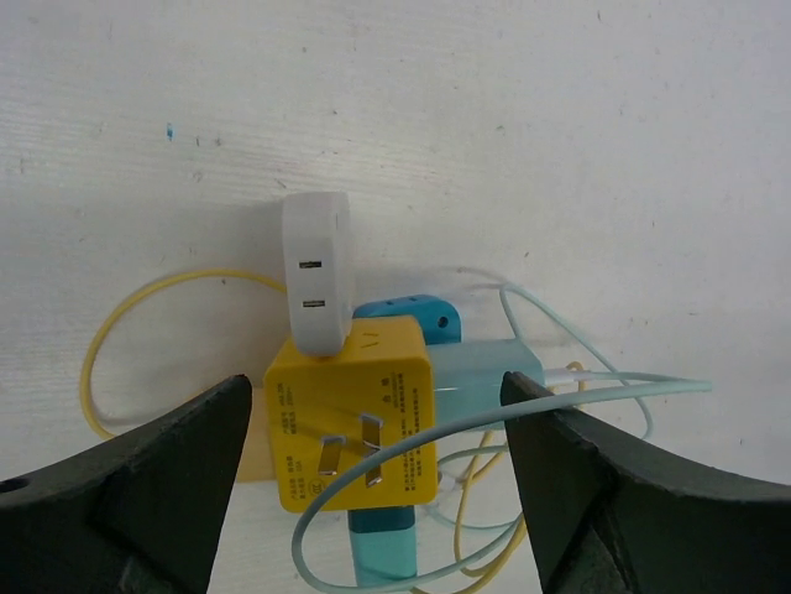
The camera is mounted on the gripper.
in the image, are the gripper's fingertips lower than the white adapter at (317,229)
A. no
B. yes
B. yes
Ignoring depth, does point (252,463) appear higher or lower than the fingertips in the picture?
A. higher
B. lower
B. lower
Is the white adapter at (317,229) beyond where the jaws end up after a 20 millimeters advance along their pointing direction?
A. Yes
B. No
A. Yes
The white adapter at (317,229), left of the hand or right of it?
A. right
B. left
B. left
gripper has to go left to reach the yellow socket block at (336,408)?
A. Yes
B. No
A. Yes
